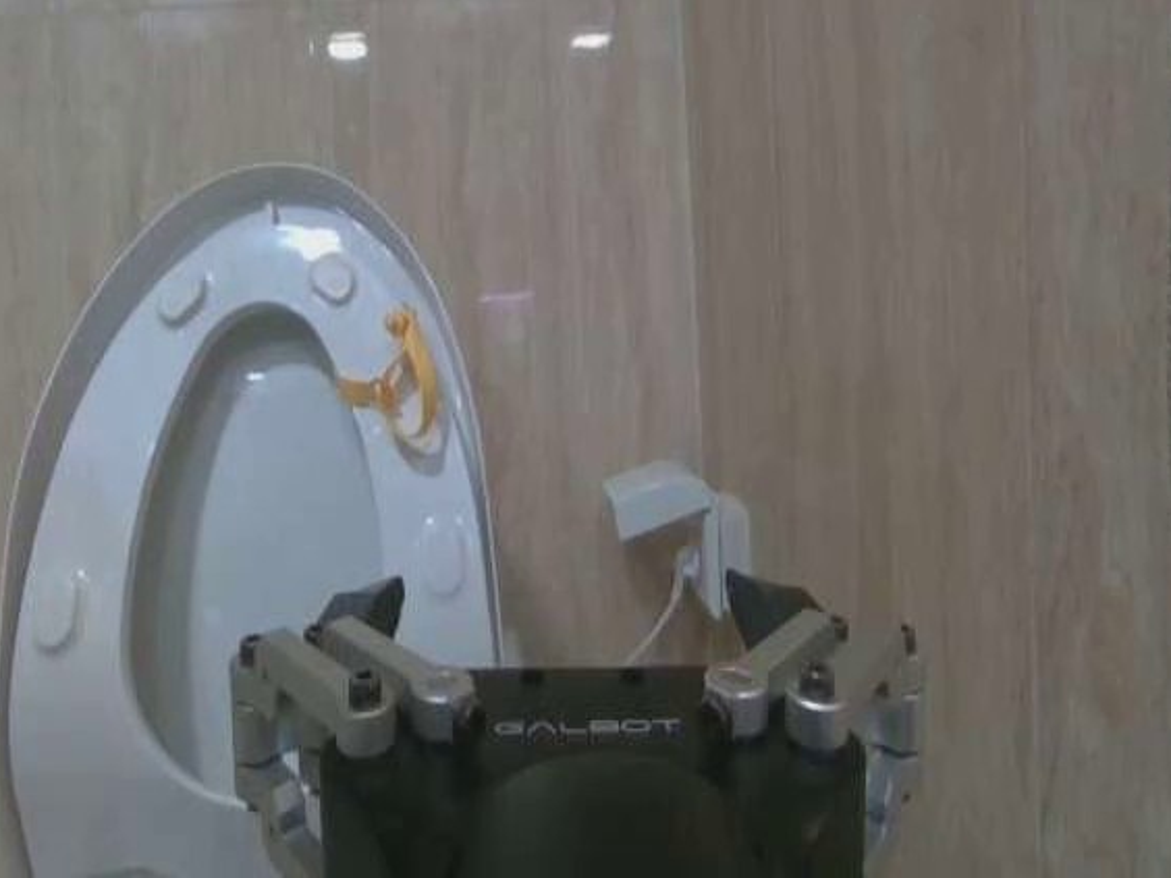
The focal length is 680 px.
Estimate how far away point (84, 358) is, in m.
0.557
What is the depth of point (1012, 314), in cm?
37.1
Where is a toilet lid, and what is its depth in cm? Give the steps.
Location: (210, 484)
Endpoints: (11, 523), (488, 518)
Apparent size = sqrt((488 - 11)**2 + (523 - 518)**2) = 477 px
Actual size ~ 36.6 cm
Depth = focal length * actual size / apparent size = 680 * 36.6 / 477 = 52.2 cm
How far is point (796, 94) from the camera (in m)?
0.592
